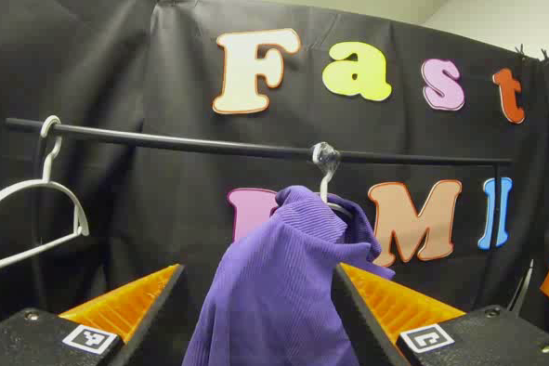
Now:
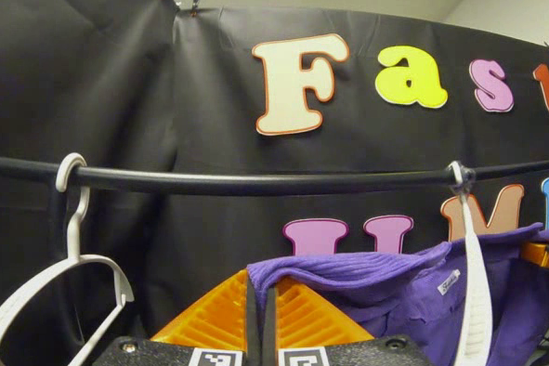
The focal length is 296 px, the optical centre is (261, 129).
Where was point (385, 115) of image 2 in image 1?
[329, 104]
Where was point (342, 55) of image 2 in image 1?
[294, 47]
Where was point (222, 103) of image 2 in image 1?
[187, 83]
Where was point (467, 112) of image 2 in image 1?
[412, 108]
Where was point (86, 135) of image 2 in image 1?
[69, 106]
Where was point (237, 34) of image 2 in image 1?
[207, 24]
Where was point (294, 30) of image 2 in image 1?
[257, 22]
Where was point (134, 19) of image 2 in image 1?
[115, 11]
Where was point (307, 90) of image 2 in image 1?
[258, 77]
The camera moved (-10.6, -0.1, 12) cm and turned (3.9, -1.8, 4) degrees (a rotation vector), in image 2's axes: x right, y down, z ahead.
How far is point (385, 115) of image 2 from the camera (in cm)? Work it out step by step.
In image 1: (329, 104)
Lens distortion: too large to triangulate
Estimated depth ≈ 70.3 cm
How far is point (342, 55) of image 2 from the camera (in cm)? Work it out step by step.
In image 1: (294, 47)
Lens distortion: too large to triangulate
Estimated depth ≈ 75.4 cm
